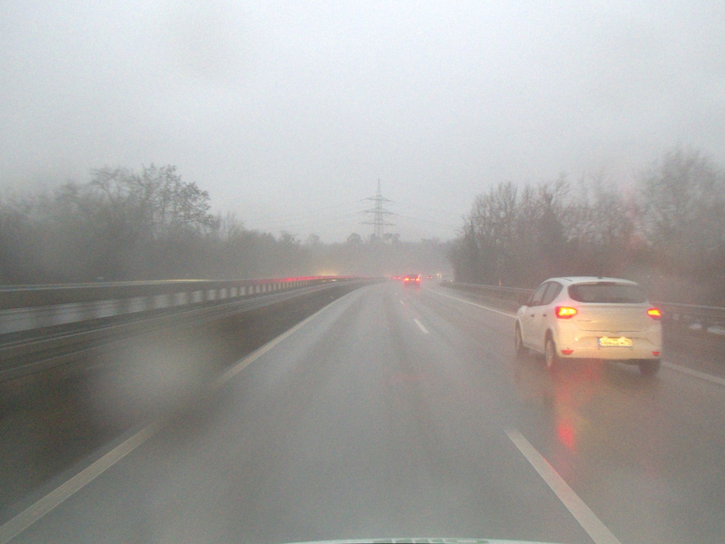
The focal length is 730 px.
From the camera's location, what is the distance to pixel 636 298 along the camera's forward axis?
32.7ft

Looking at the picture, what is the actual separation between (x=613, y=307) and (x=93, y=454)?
22.7 ft

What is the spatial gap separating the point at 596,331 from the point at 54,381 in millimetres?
6964

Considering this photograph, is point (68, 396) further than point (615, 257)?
No

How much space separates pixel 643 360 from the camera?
32.5 ft

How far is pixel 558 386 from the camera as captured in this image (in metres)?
9.88

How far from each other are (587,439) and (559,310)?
221 centimetres

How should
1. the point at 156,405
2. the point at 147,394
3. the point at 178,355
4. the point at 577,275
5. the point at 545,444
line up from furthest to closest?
the point at 178,355 → the point at 577,275 → the point at 147,394 → the point at 156,405 → the point at 545,444

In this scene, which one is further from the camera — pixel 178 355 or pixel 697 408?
pixel 178 355

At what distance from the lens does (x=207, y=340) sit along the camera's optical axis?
15.3 meters

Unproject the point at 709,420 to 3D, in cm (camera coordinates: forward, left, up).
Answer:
(970, -469, -192)

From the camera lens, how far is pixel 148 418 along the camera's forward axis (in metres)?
7.72

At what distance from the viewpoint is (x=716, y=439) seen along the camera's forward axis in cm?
960

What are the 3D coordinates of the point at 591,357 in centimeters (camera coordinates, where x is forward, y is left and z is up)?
(994, -315, -112)

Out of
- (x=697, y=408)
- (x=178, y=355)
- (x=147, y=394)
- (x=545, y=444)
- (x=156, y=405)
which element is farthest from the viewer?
(x=178, y=355)

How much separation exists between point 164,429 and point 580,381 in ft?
18.4

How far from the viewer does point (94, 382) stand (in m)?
9.57

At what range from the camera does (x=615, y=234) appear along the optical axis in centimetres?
1012

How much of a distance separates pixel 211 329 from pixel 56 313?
840 cm

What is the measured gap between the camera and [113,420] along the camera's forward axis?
7.30m

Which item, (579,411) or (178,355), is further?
(178,355)

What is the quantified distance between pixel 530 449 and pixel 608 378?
3904 mm

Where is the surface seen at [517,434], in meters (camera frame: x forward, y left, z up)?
(6.88, -1.47, -1.47)
